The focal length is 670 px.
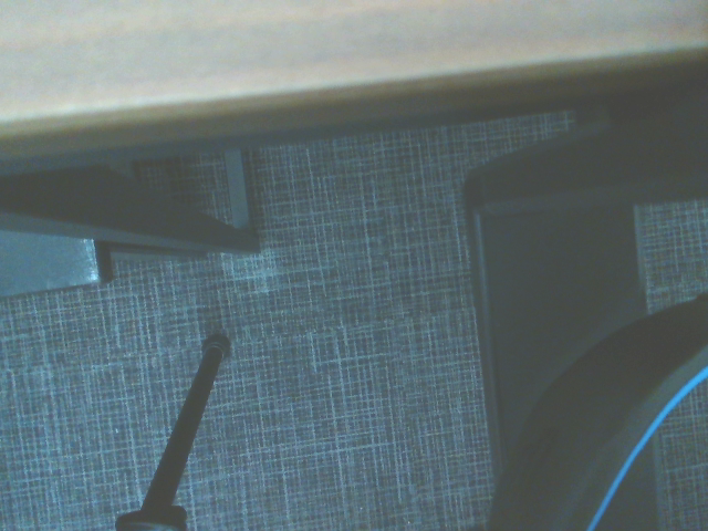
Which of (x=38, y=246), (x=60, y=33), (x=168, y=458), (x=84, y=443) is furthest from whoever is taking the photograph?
(x=84, y=443)

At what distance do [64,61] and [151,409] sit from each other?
0.821 meters

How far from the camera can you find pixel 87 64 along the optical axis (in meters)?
0.062

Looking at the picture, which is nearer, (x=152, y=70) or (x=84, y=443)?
(x=152, y=70)

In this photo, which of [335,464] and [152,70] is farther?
[335,464]

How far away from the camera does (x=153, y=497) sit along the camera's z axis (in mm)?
485

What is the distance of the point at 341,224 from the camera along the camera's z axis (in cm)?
83.2

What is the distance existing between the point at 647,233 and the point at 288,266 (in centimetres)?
46.2

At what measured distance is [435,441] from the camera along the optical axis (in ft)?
2.736

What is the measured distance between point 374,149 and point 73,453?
0.520 m

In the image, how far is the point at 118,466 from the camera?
822 mm

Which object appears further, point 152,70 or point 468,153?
point 468,153

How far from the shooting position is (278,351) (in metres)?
0.830

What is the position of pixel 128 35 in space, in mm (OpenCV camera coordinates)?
(-21, -20, 62)

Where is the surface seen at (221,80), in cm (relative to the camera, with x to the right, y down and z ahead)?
(-1.2, -1.7, 6.3)

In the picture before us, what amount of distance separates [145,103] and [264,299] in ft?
2.547

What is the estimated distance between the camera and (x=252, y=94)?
2.52 inches

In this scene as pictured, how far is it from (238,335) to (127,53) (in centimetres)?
78.6

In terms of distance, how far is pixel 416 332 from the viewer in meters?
0.835

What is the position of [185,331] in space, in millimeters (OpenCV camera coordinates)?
(-210, 88, 830)

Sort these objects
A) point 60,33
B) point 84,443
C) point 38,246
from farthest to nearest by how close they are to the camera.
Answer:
point 84,443 > point 38,246 > point 60,33

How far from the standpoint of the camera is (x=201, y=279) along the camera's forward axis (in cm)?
83.2
